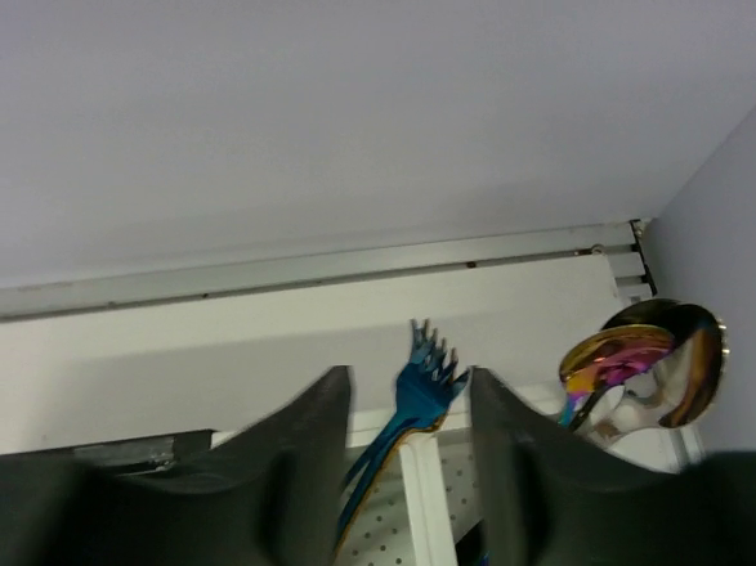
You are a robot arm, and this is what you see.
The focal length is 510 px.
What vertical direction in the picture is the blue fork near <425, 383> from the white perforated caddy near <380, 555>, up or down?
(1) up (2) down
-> (1) up
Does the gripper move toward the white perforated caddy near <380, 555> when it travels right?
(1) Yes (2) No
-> (2) No
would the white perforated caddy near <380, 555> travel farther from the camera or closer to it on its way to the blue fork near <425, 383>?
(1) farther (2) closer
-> (2) closer
